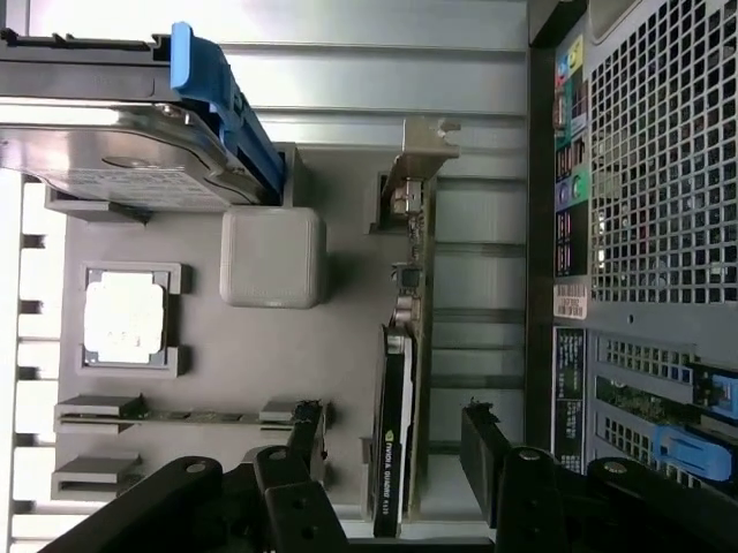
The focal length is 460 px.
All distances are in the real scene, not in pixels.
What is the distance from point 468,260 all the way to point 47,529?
0.302m

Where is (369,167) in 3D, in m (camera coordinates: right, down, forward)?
(0.001, -0.068, 0.271)

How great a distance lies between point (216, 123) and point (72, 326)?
0.193 m

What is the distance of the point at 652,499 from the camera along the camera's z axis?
0.284ft

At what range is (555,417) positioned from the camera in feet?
0.838

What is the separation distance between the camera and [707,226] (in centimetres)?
14.3

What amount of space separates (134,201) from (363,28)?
0.561 ft

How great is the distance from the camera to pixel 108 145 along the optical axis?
0.462 feet

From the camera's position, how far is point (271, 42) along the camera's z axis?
27.7 centimetres

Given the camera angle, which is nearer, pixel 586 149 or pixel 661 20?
pixel 661 20

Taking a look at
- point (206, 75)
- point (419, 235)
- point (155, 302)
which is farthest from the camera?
point (155, 302)

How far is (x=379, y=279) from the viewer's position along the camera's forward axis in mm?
269

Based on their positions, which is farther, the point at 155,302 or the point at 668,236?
the point at 155,302

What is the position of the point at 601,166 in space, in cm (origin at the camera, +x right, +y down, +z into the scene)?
(10.9, -5.4, 21.1)

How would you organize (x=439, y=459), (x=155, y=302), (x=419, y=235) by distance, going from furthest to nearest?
(x=439, y=459)
(x=155, y=302)
(x=419, y=235)

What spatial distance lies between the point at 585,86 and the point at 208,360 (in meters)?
0.251

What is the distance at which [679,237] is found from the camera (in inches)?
6.11

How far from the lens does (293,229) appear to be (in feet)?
0.420

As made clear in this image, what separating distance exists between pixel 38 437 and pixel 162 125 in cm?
24.6

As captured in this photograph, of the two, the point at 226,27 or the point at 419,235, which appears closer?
the point at 419,235

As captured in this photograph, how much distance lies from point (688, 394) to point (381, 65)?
0.236 metres

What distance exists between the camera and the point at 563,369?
0.256 m

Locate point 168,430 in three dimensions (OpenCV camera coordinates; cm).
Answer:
(-11.7, 8.7, 26.5)
